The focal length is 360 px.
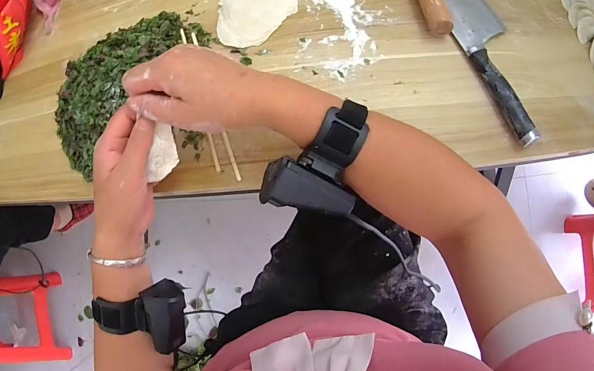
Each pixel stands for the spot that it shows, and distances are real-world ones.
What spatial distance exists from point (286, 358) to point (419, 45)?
1.133ft

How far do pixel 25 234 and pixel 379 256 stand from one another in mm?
900

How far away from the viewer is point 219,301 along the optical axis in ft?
3.370

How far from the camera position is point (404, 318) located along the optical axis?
0.431m

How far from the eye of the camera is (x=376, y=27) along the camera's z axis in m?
0.372

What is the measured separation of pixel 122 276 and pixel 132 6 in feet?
1.226

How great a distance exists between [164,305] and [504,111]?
1.262 ft

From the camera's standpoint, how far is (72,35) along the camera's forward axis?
0.418 m

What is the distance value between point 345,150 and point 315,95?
0.157ft

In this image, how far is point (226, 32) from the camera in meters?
0.385

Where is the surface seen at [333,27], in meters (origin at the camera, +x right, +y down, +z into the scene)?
(0.048, -0.178, 0.377)

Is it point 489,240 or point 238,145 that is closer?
point 489,240

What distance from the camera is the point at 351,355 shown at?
0.255 metres

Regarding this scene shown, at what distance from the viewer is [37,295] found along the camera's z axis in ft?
2.973

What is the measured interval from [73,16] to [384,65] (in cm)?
46.9

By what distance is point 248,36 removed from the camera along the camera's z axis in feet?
1.247

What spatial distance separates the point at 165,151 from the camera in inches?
11.60

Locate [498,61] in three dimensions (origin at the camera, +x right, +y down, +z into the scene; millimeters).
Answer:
(234, -130, 334)

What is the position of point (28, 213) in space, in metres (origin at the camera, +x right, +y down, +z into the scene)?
(-0.730, 0.093, 0.767)
